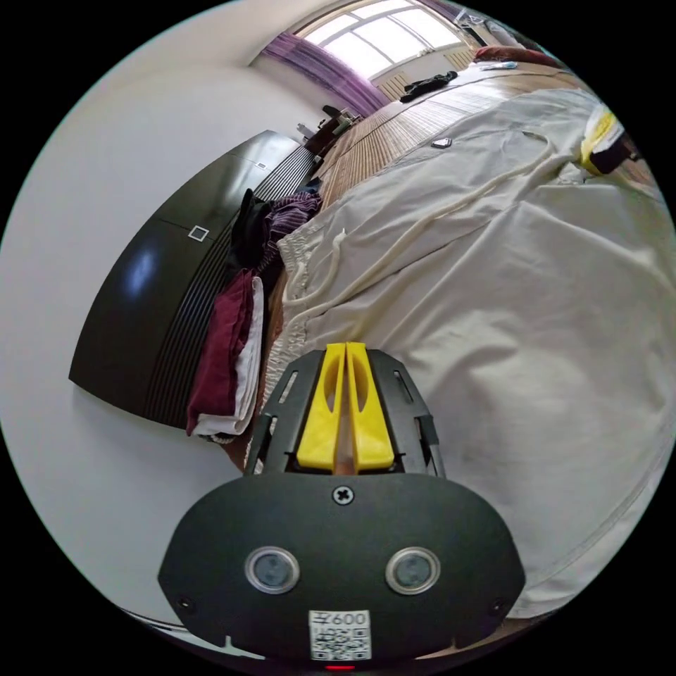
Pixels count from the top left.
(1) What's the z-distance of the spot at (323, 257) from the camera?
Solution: 41.4 centimetres
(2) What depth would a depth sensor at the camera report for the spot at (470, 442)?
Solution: 13.4 centimetres
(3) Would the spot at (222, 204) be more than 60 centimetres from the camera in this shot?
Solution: Yes
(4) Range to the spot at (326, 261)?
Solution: 39.5 centimetres
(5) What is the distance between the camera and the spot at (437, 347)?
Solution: 18.8 centimetres
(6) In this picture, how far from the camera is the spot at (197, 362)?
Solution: 91.9 centimetres
